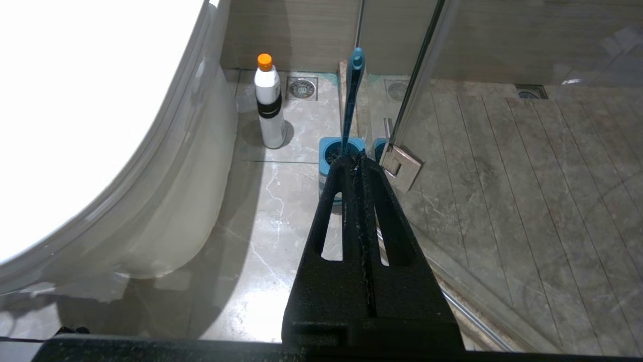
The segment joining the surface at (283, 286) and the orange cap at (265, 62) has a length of 466 millimeters.
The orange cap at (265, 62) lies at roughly 651 millimeters from the camera.
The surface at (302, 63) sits 959 millimeters from the camera.
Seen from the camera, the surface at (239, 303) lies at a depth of 664 millimeters.
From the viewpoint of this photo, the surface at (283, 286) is 685 millimeters away.
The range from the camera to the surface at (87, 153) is 373 millimeters.
